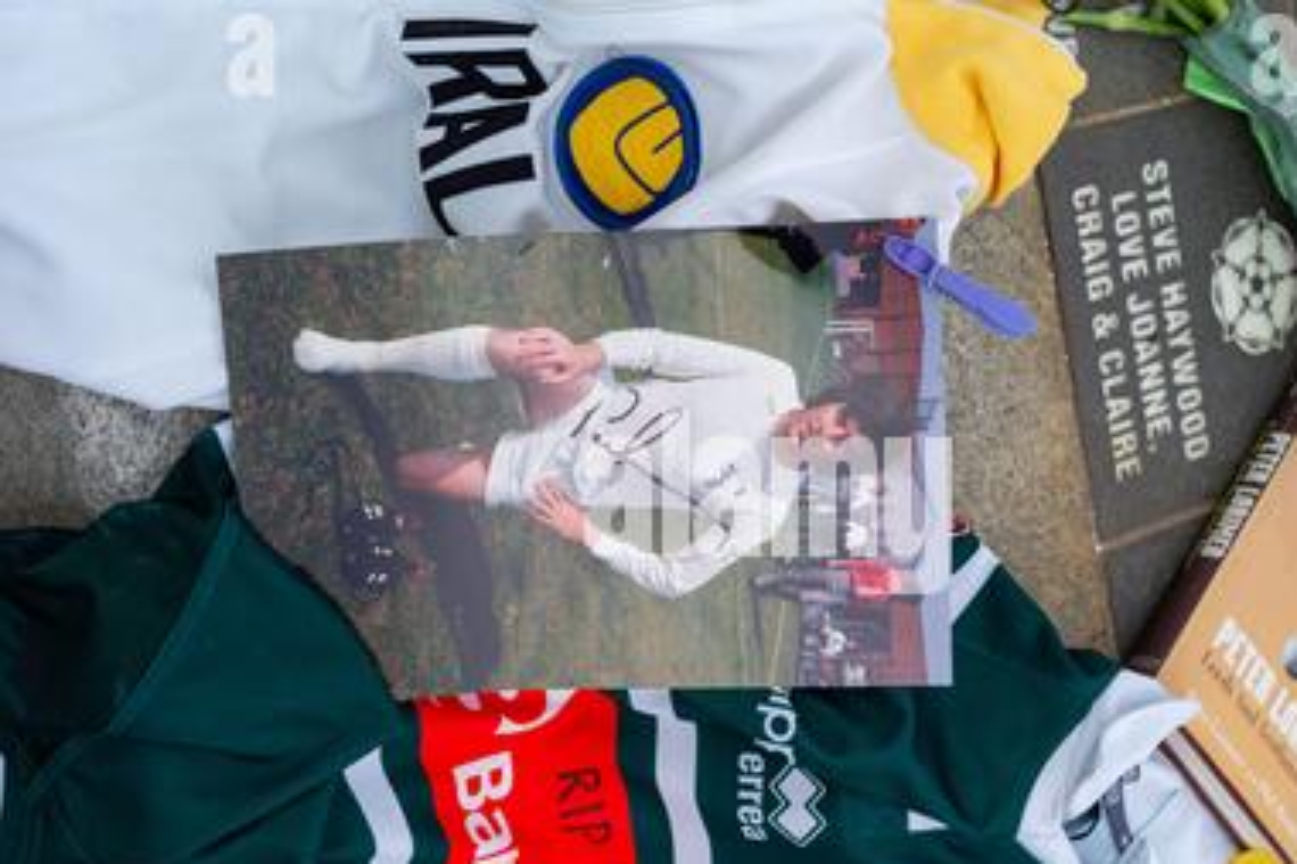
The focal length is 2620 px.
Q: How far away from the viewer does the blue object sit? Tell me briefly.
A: That's 4.7 feet.
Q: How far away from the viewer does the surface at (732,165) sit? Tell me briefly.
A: That's 4.7 feet.
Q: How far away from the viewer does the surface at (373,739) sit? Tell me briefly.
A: That's 4.8 feet.
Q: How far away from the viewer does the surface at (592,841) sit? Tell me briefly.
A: That's 5.1 feet.
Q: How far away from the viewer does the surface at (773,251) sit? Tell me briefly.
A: That's 4.7 feet.
